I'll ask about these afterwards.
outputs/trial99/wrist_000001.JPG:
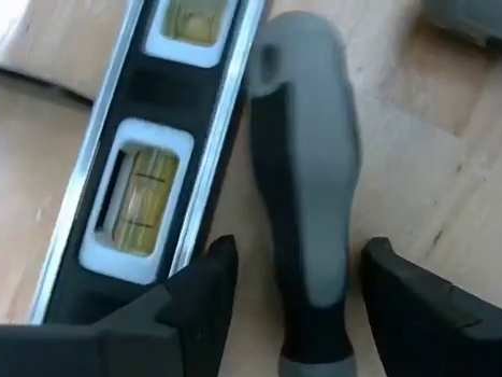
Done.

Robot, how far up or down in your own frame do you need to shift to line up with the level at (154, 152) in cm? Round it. up: 4 centimeters
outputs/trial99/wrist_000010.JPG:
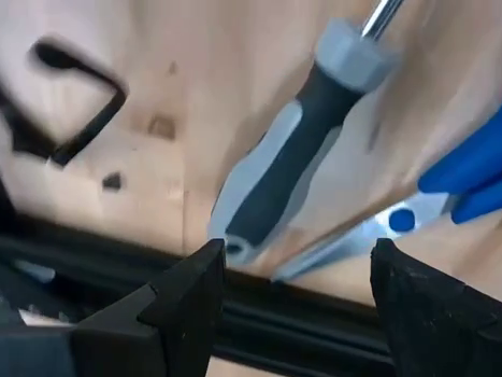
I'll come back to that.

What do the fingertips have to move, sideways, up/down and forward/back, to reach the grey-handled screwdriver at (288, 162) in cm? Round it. left: 0 centimeters; up: 3 centimeters; forward: 1 centimeter
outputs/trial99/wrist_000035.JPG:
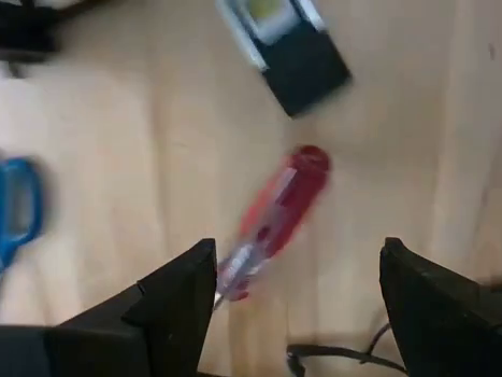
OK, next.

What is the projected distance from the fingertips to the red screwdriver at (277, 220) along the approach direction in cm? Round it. 9 centimeters
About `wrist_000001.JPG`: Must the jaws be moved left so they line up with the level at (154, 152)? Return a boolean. true
